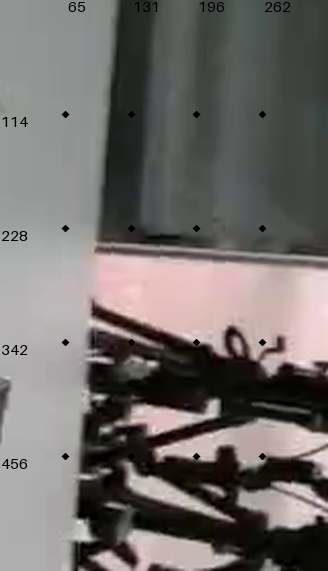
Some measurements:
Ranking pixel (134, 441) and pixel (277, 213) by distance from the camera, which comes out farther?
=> Pixel (277, 213), it's more distant.
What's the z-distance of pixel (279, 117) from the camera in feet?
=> 4.5 ft from the camera.
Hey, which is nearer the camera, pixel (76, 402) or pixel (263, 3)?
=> That would be pixel (76, 402).
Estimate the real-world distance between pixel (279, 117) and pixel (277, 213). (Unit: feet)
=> roughly 0.6 ft
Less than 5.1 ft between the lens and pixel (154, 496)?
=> Yes.
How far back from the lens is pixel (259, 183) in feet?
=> Around 4.5 ft.
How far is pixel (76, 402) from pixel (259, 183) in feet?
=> Looks like 2.9 ft.
